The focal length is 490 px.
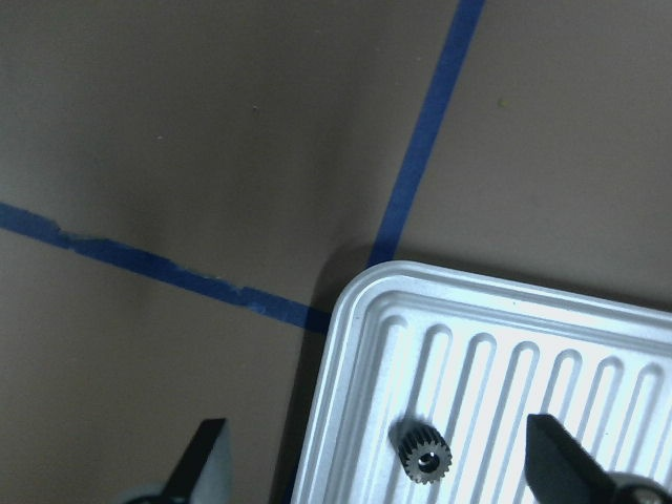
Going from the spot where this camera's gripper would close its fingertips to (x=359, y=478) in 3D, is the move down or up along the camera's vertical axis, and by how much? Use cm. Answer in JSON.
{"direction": "down", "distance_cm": 4.7}

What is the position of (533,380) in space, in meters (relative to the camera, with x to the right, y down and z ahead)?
(0.089, 0.059, 0.223)

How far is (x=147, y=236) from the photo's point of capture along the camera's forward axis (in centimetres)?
20.5

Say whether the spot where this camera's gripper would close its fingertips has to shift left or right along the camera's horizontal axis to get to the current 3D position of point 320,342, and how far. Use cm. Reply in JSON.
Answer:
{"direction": "left", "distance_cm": 1.9}

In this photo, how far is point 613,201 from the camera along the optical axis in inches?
8.45

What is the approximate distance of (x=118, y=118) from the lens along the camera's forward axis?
0.649 feet

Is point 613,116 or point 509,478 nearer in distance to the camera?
point 613,116

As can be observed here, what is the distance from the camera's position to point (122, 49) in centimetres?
19.4

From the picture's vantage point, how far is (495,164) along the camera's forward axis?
20.9cm

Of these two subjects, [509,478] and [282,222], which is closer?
[282,222]

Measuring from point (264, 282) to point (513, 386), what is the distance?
123mm

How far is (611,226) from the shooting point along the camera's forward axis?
0.216 m

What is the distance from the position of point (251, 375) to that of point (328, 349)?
3.7 centimetres

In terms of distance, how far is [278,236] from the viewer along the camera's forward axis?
0.684 ft

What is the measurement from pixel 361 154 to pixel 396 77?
0.035 meters

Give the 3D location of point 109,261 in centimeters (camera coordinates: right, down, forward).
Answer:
(-9.6, 0.4, 20.6)

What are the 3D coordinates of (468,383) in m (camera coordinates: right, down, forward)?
(0.059, 0.060, 0.221)

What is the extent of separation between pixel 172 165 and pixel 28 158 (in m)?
0.058

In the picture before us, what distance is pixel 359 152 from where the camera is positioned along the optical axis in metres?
0.205

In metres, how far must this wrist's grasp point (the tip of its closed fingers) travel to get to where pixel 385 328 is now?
0.060

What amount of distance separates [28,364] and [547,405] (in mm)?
232

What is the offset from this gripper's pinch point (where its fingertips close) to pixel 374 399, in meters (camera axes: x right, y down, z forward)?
(0.004, 0.009, 0.059)

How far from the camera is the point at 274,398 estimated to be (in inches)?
8.61

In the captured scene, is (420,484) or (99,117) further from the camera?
(420,484)

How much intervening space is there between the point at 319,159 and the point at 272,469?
0.142 metres
